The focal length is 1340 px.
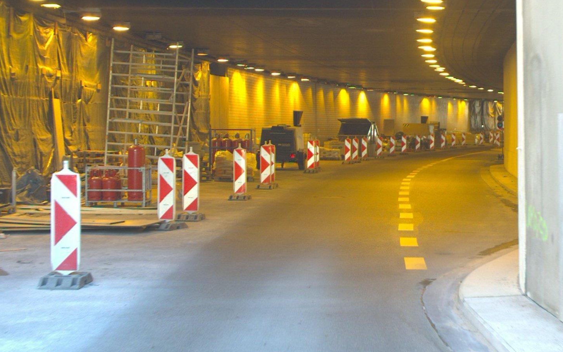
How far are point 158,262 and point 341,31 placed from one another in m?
23.0

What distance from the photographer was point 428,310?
40.8ft

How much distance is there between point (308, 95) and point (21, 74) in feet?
154

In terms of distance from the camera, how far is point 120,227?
2114cm

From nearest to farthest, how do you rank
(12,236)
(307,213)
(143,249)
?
(143,249) < (12,236) < (307,213)

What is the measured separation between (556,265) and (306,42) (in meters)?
33.9

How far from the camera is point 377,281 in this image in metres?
14.7

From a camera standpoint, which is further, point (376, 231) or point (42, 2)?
point (42, 2)

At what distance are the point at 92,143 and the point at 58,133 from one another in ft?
10.0

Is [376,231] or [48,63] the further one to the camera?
[48,63]

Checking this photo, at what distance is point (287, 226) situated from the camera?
22430mm

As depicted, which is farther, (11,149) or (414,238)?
(11,149)

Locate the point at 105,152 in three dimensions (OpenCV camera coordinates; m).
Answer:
(-4.34, -0.58, 33.08)

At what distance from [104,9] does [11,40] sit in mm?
4619

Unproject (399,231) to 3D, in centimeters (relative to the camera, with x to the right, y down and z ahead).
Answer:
(194, 90, 2209)

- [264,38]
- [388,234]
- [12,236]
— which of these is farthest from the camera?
[264,38]

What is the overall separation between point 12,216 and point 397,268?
9983mm

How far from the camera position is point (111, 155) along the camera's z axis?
33.1m

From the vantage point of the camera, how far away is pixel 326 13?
3296cm

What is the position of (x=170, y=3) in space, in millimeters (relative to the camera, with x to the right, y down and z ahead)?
(-2541, -3942, 30815)

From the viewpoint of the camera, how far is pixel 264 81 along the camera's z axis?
6333 cm

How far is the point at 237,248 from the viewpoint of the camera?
18.6 metres

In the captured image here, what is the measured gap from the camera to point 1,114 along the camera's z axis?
26.7 meters
